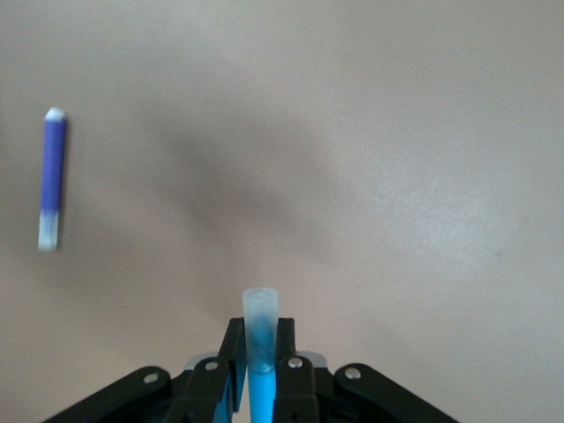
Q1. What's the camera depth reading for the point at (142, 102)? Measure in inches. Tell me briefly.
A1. It's about 12.1 inches away.

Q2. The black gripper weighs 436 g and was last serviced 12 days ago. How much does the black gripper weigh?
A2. The black gripper weighs 436 g.

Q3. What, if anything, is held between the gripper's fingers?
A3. The gripper is holding a bright light-blue cylindrical object with a translucent whitish end.

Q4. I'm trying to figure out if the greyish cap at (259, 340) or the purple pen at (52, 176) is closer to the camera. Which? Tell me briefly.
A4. Pretty sure it's the greyish cap.

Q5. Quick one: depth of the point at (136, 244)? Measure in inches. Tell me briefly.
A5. 13.0 inches.

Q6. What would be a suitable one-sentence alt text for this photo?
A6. A black gripper holds a light-blue, pen-like object above a plain pale surface, with a purple pen-like object lying to the left.

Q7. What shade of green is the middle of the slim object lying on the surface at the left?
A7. It isn't green; the middle of that object is bluish purple.

